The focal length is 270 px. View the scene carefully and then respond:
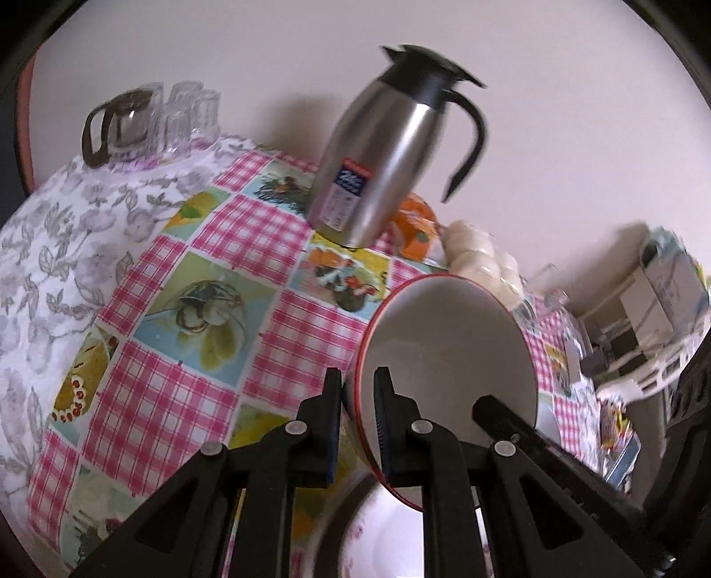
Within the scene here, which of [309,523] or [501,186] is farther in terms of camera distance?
[501,186]

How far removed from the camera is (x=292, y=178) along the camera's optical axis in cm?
41.2

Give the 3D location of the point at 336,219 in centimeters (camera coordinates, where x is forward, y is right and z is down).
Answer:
(34.0, -2.4, -11.2)

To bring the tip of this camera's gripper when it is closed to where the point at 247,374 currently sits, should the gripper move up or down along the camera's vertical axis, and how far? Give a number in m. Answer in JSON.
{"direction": "down", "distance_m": 0.028}

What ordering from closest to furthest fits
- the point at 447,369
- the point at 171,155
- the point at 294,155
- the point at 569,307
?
the point at 447,369
the point at 171,155
the point at 294,155
the point at 569,307

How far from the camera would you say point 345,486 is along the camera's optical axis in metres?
0.158

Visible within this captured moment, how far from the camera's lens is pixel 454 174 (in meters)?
0.284

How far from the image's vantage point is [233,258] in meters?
0.286

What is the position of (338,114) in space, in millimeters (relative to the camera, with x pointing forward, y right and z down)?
(406, -29, -347)

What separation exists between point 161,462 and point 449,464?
0.726 ft

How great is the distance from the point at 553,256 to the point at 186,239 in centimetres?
74.9

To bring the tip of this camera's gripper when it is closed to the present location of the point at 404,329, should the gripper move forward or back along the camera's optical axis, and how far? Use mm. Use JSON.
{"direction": "forward", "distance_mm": 23}

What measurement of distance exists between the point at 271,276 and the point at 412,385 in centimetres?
20.3

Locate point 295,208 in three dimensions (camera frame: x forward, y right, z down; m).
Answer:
(0.377, -0.087, -0.142)

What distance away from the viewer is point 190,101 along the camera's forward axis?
29.2 cm

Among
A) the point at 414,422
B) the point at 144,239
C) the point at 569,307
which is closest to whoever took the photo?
the point at 414,422

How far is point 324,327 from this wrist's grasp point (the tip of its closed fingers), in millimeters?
163

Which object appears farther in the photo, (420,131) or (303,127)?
(303,127)

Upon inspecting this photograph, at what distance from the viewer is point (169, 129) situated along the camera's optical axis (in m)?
0.273

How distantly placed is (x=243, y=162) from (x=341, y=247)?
23.5 cm

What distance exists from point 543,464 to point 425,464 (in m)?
0.049

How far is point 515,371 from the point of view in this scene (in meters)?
0.140

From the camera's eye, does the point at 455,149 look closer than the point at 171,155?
No

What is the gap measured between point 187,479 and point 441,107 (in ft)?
1.174

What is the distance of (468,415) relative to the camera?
0.505 ft

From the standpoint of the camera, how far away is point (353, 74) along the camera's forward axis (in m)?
0.345

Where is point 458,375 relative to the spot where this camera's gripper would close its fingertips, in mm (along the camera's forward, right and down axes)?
(35, 68, 11)
